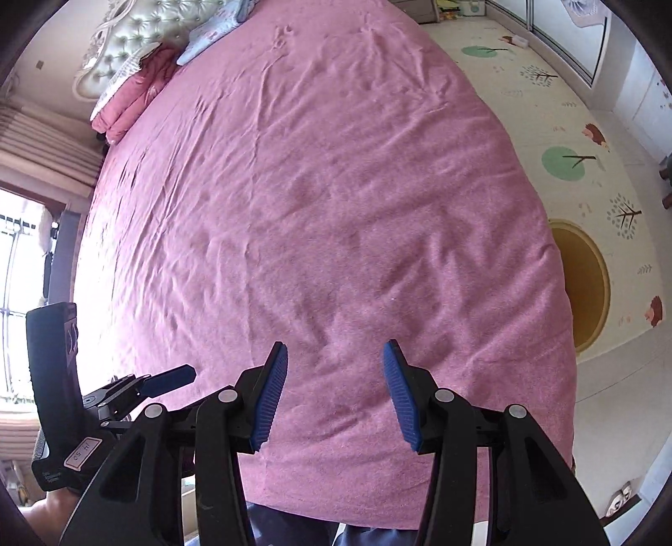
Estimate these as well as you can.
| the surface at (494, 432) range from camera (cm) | 6.3 |
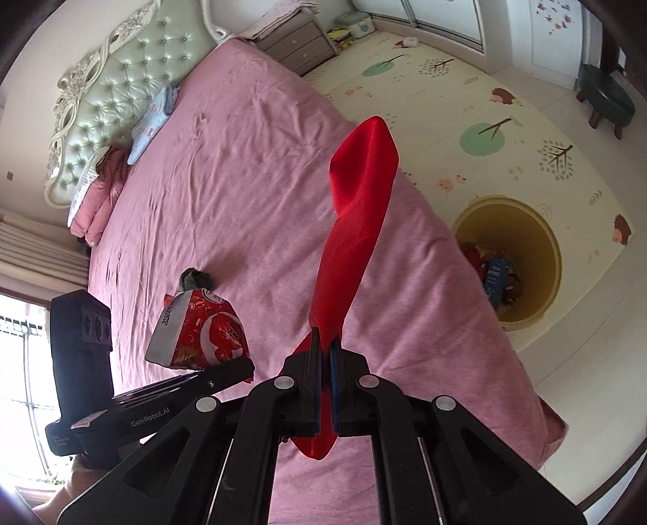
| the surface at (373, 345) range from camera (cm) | 26.1 |
